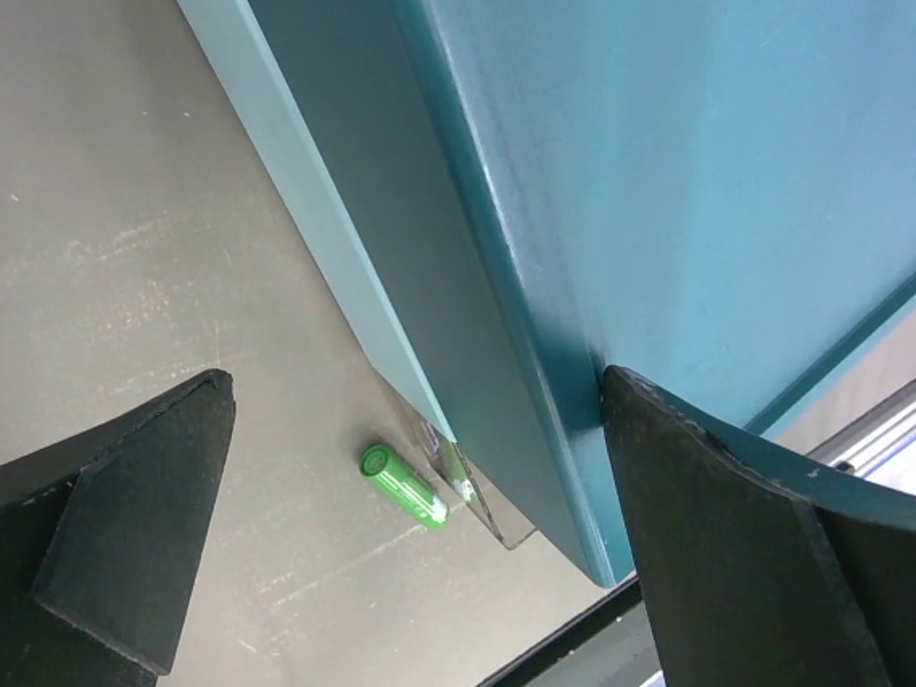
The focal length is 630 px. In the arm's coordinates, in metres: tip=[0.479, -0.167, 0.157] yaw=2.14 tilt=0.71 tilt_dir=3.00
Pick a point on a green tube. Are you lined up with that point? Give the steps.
Green tube: pixel (385, 468)
Going straight down, the gripper lands at: (254, 248)
Offset right in the image ~ 0.054 m
Offset up in the image ~ -0.122 m
Image right, in the arm's axes = (cos(yaw), sin(yaw)) = (cos(2.14), sin(2.14)) = (-0.539, 0.842)
Image up, in the arm's axes = (-sin(yaw), cos(yaw)) = (-0.842, -0.539)
Move = offset right * image right + offset up * image up = 0.054 * (-0.539, 0.842) + (-0.122) * (-0.842, -0.539) = (0.074, 0.111) m
Goal = tip + move = (0.479, -0.167) + (0.074, 0.111) = (0.553, -0.056) m
Distance to move = sqrt(0.074**2 + 0.111**2) = 0.133 m
Lined up (within 0.02 m)? 0.133 >= 0.02, so no
